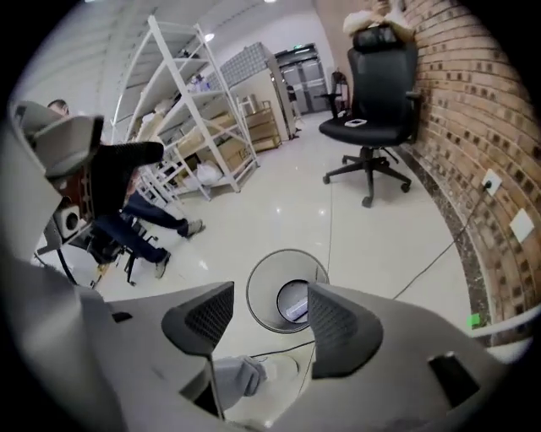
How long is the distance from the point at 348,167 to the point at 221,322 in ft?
3.549

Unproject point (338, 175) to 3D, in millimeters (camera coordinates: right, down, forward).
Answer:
(589, -361, 1016)

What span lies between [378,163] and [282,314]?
1156 millimetres

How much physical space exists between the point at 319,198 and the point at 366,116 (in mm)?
727

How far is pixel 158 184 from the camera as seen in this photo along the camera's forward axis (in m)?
0.880

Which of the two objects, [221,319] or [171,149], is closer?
[221,319]

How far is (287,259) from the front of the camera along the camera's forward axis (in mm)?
417

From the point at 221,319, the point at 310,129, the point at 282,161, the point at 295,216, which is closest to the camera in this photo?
the point at 221,319

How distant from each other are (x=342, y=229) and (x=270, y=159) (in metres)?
1.423

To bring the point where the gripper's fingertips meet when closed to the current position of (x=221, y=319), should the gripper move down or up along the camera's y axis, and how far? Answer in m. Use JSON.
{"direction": "down", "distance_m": 0.031}

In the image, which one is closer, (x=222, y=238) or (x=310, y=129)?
(x=222, y=238)

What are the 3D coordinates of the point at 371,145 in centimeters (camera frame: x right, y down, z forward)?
(49.0, -35.0, 48.2)

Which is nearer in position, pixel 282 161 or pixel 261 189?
pixel 261 189

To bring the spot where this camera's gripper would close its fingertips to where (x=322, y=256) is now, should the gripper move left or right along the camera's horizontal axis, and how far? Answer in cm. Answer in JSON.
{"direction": "right", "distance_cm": 27.0}

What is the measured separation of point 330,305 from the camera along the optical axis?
0.072 meters

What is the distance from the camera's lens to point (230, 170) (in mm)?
1277

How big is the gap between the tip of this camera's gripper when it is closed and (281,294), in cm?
53.3

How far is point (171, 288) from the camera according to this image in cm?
74.7

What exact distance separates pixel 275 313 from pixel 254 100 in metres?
2.491

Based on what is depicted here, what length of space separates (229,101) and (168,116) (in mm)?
648

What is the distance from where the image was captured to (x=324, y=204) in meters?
0.847

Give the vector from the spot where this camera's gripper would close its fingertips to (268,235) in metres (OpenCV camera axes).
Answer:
(-0.011, 0.069, 0.711)

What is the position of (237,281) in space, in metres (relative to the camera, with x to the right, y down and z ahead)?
(-0.186, 0.362, 0.662)

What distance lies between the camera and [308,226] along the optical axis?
0.768 m

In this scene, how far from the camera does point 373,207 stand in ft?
2.288

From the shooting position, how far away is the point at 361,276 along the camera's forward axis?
1.579ft

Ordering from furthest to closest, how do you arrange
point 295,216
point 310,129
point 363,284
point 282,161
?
1. point 310,129
2. point 282,161
3. point 295,216
4. point 363,284
